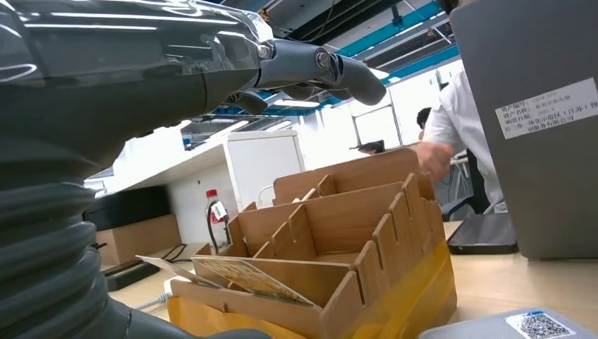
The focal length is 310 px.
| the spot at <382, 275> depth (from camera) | 0.181 m |
